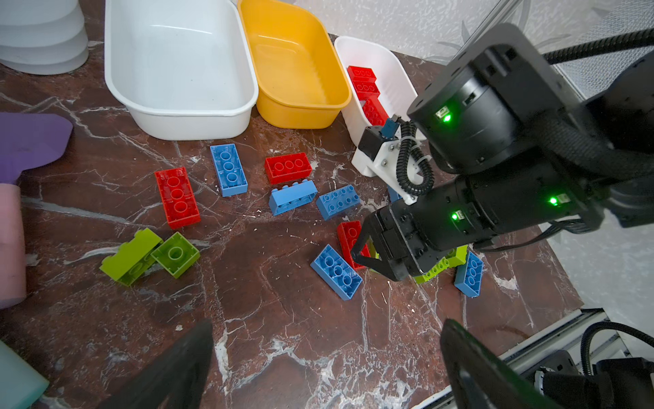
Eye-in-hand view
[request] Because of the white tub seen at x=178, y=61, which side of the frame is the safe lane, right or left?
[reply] right
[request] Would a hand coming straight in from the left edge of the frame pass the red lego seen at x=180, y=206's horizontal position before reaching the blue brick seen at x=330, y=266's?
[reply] yes
